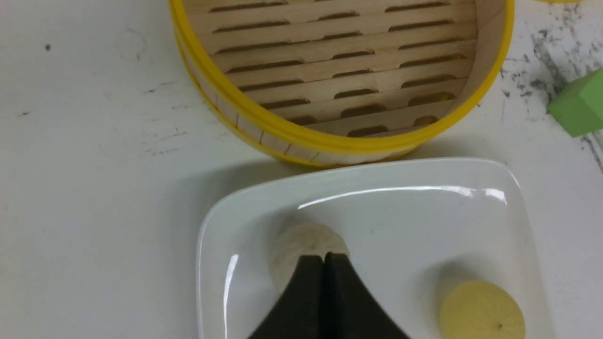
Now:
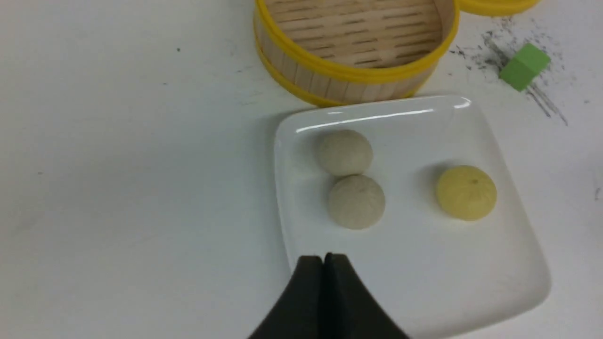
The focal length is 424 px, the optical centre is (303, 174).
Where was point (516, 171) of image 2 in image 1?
[549, 266]
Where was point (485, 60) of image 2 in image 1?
[531, 81]
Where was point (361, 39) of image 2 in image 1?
[351, 51]
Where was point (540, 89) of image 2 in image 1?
[600, 132]
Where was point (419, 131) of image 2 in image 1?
[424, 207]
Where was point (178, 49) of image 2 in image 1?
[47, 47]
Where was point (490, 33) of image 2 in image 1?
[544, 33]
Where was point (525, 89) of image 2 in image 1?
[583, 135]
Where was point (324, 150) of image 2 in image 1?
[275, 265]
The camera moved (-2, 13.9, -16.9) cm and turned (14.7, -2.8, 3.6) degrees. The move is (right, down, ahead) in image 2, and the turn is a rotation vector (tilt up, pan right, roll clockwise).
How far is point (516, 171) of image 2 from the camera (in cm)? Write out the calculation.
Same point in image 1: (549, 266)
Lens distortion: small
Corrected for the turn = (549, 266) rotated by (-14.7, 2.8, -3.6) degrees = (612, 376)
Parallax in y = 376 - 171 = 205 px
Pixels from centre = 376 - 174 = 202 px
Depth = (focal length × move down - pixels from centre × move ahead) / parallax = (424 × 13.9 - 202 × (-16.9)) / 205 = (5893.6 - (-3413.8)) / 205 = 9307.4 / 205 = 45.4 cm
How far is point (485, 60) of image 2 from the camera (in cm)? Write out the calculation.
Same point in image 1: (531, 81)
Lens distortion: small
Corrected for the turn = (531, 81) rotated by (-14.7, 2.8, -3.6) degrees = (549, 175)
Parallax in y = 175 - 60 = 115 px
Pixels from centre = 175 - 174 = 1 px
Depth = (focal length × move down - pixels from centre × move ahead) / parallax = (424 × 13.9 - 1 × (-16.9)) / 115 = (5893.6 - (-16.9)) / 115 = 5910.5 / 115 = 51.4 cm
